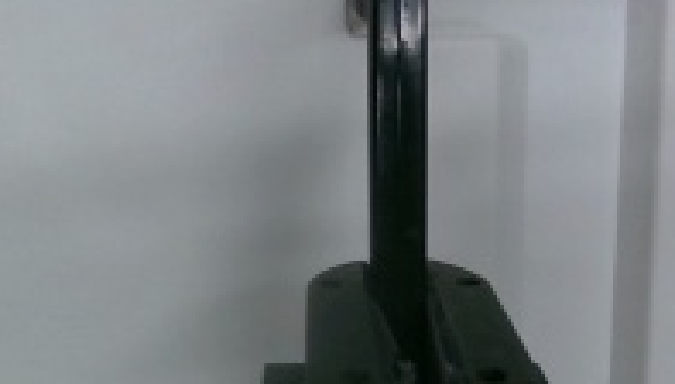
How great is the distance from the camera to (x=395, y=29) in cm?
9.1

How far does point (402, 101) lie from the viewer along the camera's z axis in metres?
0.091

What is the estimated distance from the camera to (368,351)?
8.4cm

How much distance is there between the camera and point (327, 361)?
0.269ft

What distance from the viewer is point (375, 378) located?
3.07 inches
